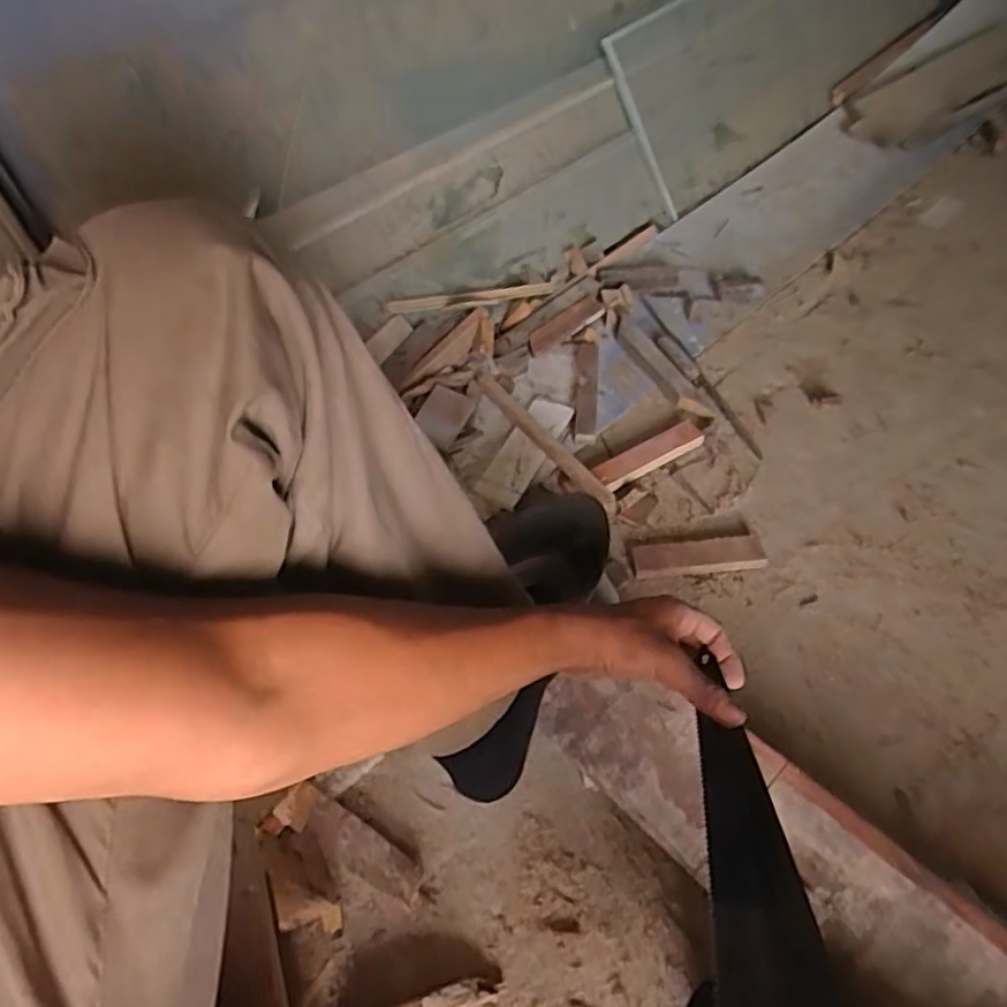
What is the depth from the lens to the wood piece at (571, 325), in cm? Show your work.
Opposite edges: (529, 350), (600, 300)
True span across the line of sight ≈ 12.7 cm
Span in the image = √((600 − 529)² + (350 − 300)²) = 87 px
Focal length ≈ 690 px
Depth = focal length × true span / span in the image = 690 × 12.7 / 87 = 100.7 cm
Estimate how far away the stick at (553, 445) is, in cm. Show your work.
Opposite edges: (478, 375), (616, 513)
True span across the line of sight ≈ 25.1 cm
Span in the image = √((616 − 478)² + (513 − 375)²) = 195 px
Depth = focal length × true span / span in the image = 690 × 25.1 / 195 = 88.8 cm
